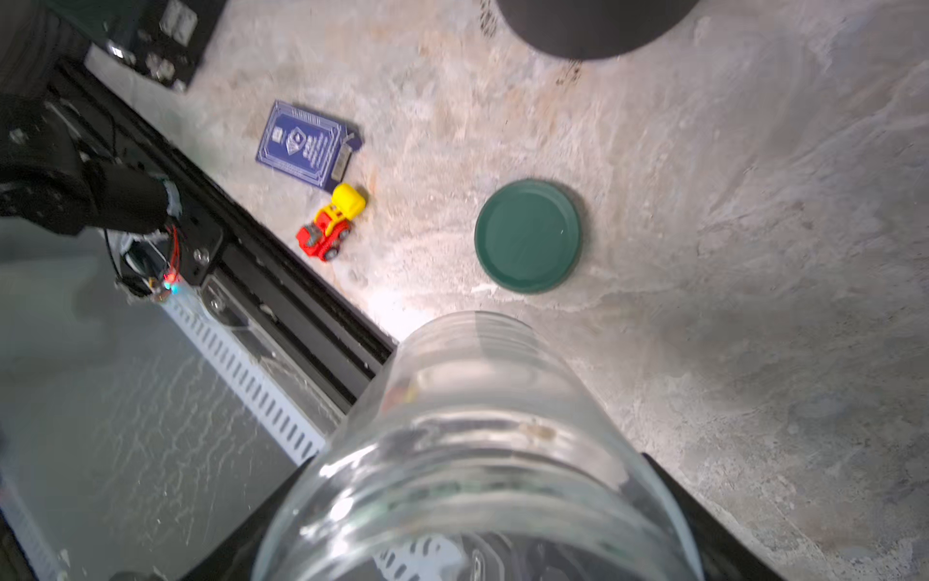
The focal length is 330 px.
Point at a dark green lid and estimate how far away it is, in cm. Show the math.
Pixel: (527, 231)
Endpoints: (474, 236), (580, 236)
Size in pixels = 580 - 474 = 106 px
True size ~ 8.1 cm
Depth = focal length * true size / size in pixels = 330 * 8.1 / 106 = 25.2 cm
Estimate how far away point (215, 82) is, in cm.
37.8
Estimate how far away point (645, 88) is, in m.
0.250
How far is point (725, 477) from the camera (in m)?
0.224
